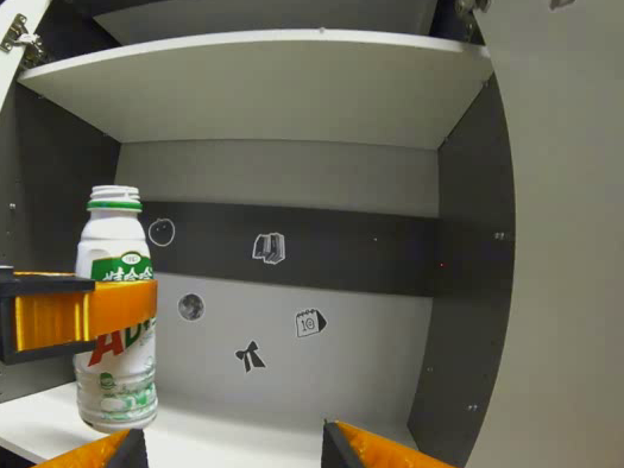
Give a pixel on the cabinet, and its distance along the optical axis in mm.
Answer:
(285, 92), 385 mm

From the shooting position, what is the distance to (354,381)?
467 mm

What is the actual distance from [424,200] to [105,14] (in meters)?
0.530

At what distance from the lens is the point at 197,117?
1.483 ft

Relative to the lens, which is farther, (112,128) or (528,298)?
(112,128)

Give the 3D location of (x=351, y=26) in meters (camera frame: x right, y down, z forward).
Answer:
(0.073, -0.332, 0.466)

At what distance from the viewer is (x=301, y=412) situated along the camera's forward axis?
46.1 centimetres

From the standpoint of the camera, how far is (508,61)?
0.221 metres

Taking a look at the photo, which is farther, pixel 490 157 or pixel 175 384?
pixel 175 384

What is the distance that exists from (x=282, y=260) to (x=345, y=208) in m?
0.114

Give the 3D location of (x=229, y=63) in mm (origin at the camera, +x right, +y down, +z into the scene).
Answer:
(-70, -188, 327)

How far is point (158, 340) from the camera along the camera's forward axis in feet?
1.591

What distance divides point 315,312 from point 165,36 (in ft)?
1.686

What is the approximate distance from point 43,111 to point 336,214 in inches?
15.95

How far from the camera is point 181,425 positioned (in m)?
0.383

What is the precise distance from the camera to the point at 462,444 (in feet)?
0.841

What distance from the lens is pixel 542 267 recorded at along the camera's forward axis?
188 millimetres

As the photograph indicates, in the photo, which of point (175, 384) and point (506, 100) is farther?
point (175, 384)
